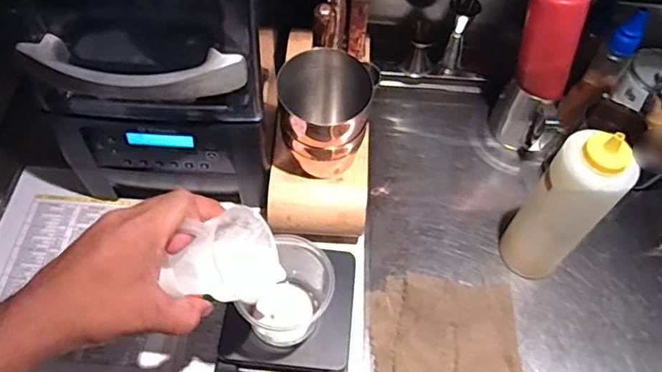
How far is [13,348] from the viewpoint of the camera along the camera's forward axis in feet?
1.083

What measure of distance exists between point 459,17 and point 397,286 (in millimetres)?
358

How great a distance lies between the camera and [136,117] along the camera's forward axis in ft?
1.737

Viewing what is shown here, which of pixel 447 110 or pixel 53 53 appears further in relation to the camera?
pixel 447 110

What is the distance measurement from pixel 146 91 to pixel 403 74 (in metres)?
0.423

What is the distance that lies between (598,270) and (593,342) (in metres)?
0.086

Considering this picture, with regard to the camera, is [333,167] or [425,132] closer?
[333,167]

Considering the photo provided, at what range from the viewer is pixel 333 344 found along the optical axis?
21.42 inches

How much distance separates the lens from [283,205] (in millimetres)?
576

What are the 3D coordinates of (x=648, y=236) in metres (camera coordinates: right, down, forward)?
(0.389, 0.062, 0.657)

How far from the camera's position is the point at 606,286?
627mm

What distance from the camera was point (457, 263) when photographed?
2.094ft

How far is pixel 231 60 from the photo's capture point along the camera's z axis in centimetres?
44.8

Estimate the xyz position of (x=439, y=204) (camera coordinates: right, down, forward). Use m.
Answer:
(0.138, 0.024, 0.690)

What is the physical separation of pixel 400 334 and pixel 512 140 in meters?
0.310

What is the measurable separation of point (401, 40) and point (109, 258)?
549 mm

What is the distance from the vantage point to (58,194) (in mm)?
658

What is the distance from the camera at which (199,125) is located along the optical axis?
20.94 inches

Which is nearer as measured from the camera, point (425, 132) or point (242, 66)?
point (242, 66)

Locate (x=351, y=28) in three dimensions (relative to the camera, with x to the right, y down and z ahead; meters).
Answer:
(0.024, -0.182, 0.626)

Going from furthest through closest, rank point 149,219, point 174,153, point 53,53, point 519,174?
point 519,174 > point 174,153 > point 53,53 > point 149,219

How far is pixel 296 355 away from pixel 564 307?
12.29 inches

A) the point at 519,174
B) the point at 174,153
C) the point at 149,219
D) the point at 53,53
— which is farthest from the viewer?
the point at 519,174
